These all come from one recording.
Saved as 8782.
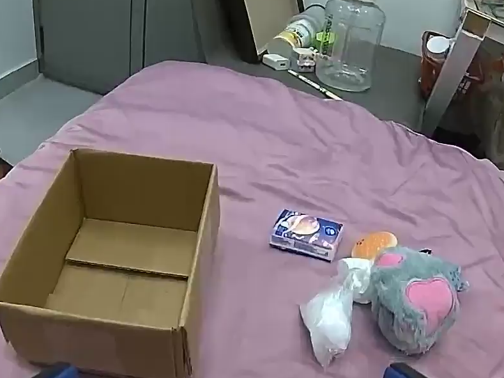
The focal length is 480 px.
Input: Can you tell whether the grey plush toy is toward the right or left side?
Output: Right
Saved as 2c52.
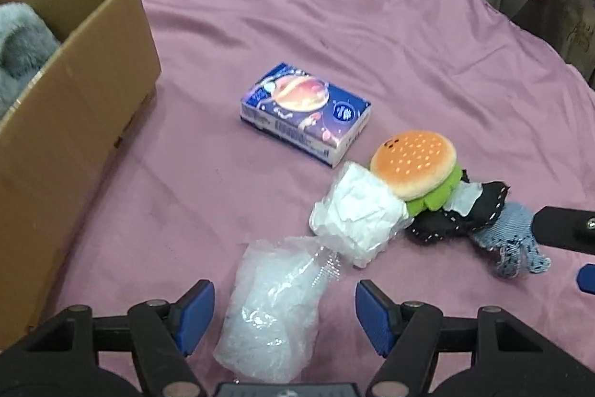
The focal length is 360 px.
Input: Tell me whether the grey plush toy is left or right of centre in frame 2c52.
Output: Left
